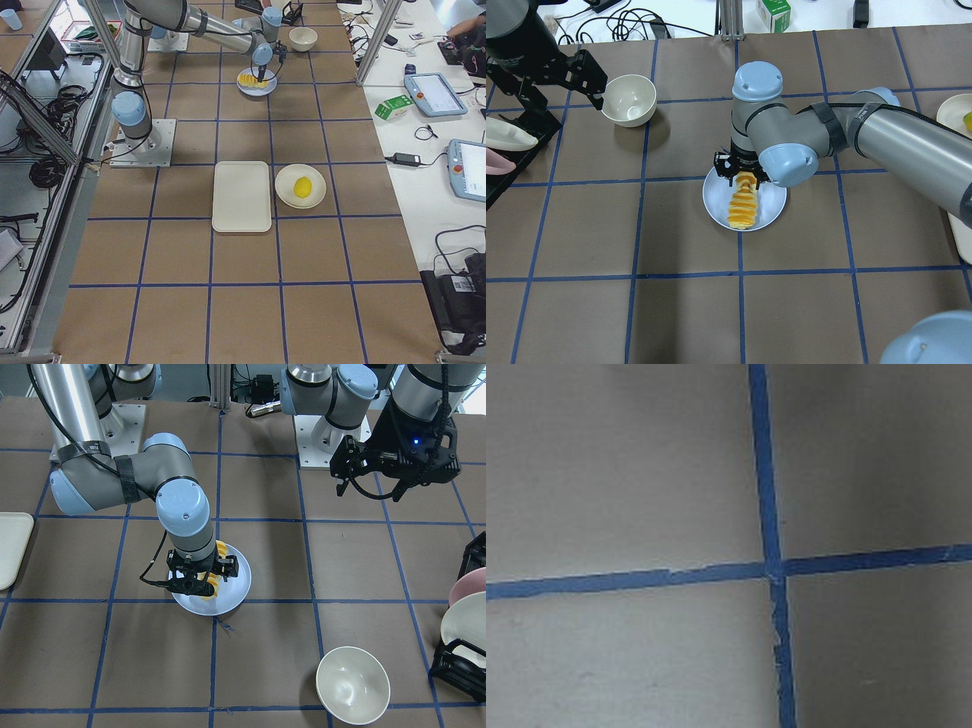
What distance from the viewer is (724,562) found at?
498mm

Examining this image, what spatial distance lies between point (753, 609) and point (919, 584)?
0.102 m

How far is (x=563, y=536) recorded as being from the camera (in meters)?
0.498

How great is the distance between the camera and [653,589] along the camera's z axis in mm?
499

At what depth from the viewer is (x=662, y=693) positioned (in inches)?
19.75

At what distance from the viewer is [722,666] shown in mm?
500

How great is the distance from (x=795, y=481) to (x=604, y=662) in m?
0.159

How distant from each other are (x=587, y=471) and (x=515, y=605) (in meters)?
0.091

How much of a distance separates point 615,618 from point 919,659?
0.186m

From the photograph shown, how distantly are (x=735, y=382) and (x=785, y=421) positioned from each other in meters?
0.037

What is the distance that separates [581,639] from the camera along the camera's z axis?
501mm

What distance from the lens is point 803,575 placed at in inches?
19.58

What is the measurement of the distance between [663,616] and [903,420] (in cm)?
18.4

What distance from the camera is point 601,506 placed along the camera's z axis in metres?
0.497

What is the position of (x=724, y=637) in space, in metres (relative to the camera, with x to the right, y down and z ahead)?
(-0.003, 0.056, 0.500)

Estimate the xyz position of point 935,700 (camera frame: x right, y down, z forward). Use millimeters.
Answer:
(127, 95, 499)

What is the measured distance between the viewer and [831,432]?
1.618 feet

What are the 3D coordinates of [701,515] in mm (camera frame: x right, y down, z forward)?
(-16, -18, 497)
